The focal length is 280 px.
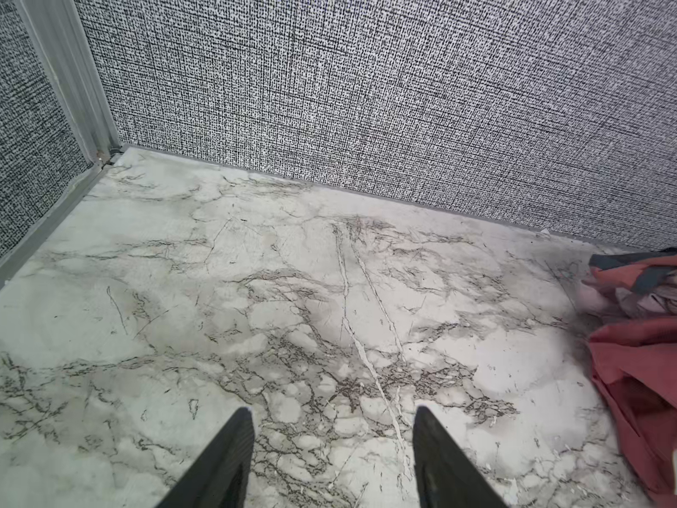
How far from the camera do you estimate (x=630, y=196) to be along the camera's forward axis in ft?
1.85

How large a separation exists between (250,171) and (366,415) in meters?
0.38

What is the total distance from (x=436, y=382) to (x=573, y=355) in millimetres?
219

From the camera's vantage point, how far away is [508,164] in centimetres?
51.8

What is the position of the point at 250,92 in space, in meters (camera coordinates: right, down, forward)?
(-0.132, -0.226, 0.428)

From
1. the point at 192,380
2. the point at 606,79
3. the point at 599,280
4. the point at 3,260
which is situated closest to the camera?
the point at 192,380

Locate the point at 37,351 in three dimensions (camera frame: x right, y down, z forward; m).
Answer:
(-0.270, 0.081, 0.243)

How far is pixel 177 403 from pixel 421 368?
0.25 m

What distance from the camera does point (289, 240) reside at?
39.6 cm

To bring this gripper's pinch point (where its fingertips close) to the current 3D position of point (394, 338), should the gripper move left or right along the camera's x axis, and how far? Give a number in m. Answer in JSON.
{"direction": "right", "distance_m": 0.070}

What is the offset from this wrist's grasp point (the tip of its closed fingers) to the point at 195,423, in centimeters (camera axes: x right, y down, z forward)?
(-12.1, 8.4, 14.6)

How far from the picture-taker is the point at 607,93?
443 millimetres

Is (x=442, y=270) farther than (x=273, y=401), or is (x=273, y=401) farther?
(x=442, y=270)

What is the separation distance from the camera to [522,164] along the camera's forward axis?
0.52 m

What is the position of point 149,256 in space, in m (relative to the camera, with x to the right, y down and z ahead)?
(-0.222, 0.004, 0.327)

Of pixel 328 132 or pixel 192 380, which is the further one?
pixel 328 132

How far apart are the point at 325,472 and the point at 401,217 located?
1.185ft

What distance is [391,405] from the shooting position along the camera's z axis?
0.29 meters

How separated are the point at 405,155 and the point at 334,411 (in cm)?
39.9

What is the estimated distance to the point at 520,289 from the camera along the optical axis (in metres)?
0.45

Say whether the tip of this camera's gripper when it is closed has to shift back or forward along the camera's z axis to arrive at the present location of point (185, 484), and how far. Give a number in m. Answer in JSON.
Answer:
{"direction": "back", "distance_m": 0.033}

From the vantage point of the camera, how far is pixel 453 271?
436mm

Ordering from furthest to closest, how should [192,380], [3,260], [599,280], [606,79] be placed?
[606,79]
[599,280]
[3,260]
[192,380]

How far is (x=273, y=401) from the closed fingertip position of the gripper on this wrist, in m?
0.20

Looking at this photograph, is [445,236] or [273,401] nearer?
[273,401]

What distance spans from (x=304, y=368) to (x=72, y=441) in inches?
7.58

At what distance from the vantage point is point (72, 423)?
0.716 feet
